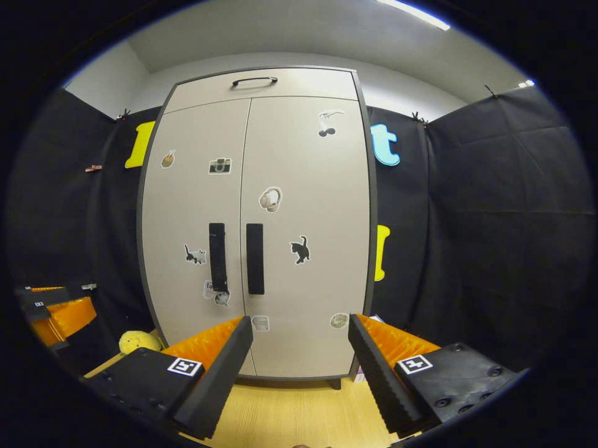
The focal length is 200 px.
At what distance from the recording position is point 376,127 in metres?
0.863

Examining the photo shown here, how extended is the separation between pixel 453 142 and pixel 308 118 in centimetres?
88.4

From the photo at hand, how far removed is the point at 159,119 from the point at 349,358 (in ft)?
2.745

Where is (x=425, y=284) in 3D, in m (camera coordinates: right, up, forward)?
(0.659, -0.351, 0.850)

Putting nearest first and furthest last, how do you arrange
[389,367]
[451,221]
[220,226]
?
[389,367] < [220,226] < [451,221]

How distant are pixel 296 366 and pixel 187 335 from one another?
0.286 m

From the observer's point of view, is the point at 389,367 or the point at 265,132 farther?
the point at 265,132

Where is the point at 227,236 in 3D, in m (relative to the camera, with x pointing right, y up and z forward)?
(-0.135, -0.026, 0.361)

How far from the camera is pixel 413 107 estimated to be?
98.3 cm

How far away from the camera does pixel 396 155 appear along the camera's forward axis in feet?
2.851

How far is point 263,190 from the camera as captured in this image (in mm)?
362

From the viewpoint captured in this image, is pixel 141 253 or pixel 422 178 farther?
pixel 422 178

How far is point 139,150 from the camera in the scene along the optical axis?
591 mm

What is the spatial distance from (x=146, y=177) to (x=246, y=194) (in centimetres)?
26.2

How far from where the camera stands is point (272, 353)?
14.75 inches

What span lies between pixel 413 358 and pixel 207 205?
394 millimetres

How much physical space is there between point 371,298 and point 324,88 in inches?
21.44

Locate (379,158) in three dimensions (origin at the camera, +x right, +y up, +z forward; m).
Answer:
(0.389, 0.359, 0.865)

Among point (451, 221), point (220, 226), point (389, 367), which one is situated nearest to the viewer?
point (389, 367)

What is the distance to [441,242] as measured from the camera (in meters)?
0.822

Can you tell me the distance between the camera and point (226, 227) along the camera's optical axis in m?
0.361

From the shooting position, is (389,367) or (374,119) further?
(374,119)

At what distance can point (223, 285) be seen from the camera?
1.073 feet
